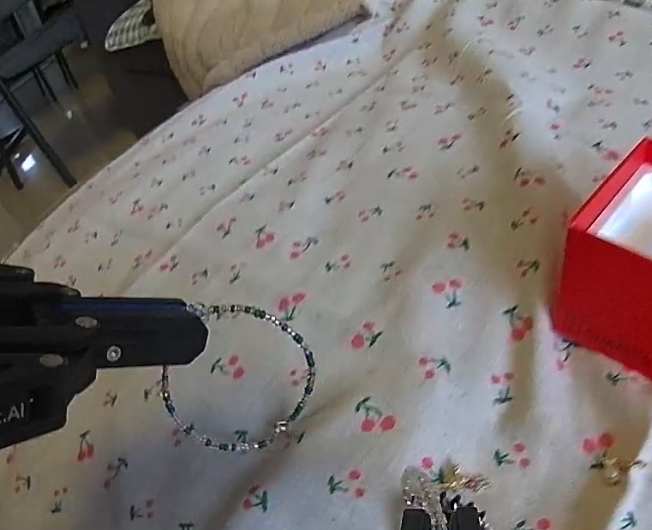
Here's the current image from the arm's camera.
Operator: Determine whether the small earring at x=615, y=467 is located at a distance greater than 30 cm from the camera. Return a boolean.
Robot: false
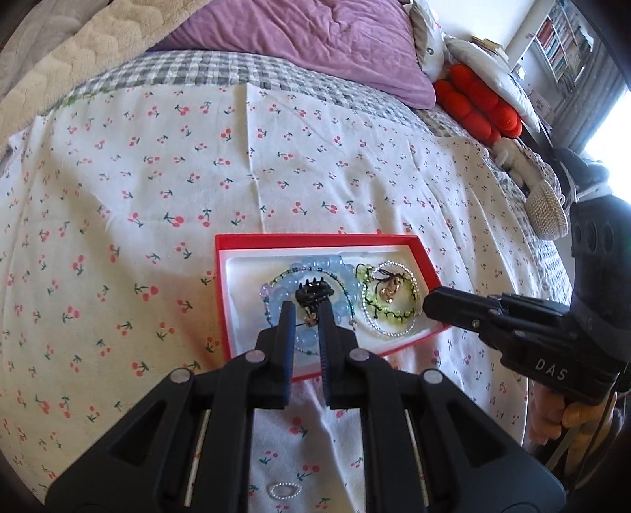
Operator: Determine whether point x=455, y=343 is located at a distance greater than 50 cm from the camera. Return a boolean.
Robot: false
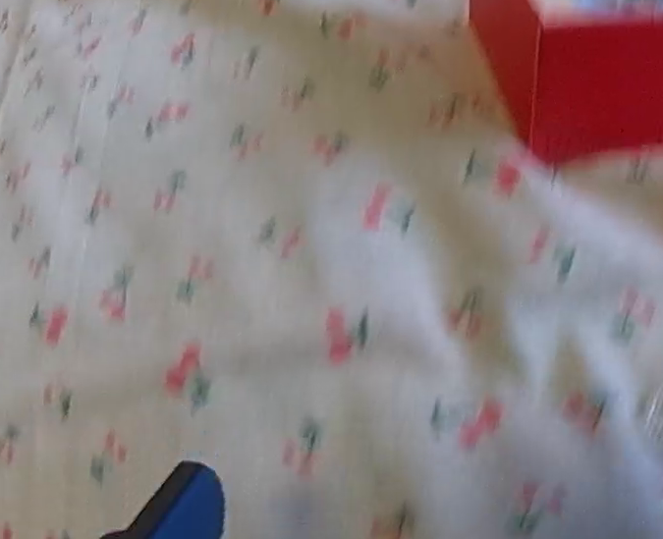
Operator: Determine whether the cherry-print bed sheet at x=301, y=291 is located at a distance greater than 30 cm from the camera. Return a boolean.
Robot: false
